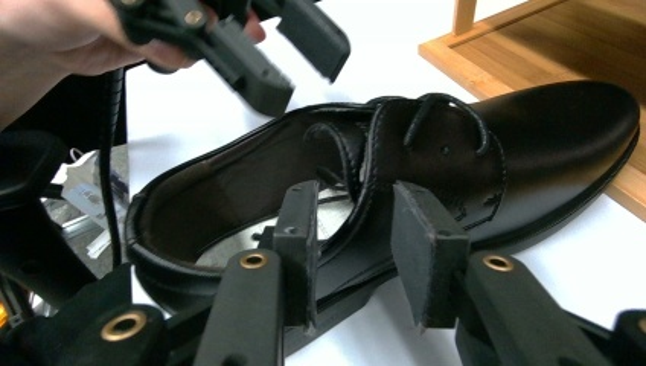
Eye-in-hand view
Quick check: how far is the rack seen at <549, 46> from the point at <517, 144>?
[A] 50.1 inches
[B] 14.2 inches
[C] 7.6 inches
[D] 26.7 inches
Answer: [C]
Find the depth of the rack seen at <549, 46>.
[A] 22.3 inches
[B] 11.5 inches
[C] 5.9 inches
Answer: [B]
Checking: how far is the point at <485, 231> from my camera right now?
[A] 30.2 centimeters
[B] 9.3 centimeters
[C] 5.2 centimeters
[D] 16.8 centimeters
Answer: [D]
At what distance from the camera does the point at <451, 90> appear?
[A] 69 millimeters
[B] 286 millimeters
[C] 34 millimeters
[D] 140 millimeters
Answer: [B]
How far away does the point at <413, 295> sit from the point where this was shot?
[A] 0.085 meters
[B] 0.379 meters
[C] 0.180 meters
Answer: [A]
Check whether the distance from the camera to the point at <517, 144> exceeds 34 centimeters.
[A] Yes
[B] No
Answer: [B]
